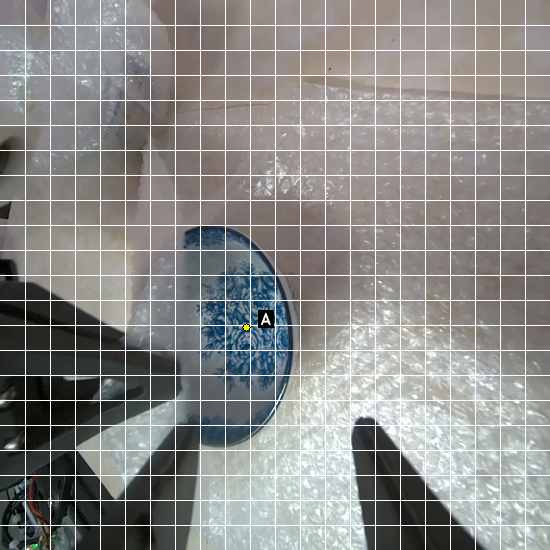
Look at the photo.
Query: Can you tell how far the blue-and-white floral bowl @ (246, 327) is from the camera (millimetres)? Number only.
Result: 196
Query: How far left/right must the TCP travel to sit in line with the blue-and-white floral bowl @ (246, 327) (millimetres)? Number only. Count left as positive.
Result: 21
